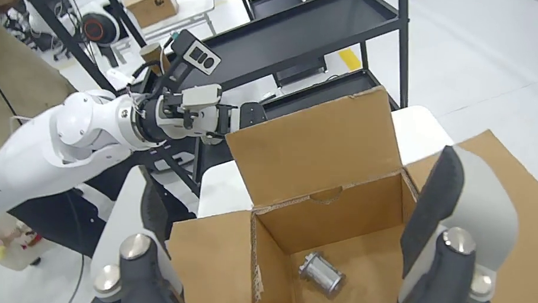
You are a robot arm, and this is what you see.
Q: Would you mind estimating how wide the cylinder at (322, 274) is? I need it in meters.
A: approximately 0.045 meters
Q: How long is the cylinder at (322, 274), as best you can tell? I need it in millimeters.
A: approximately 70 millimeters
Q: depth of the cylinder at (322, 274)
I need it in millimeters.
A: approximately 444 millimeters
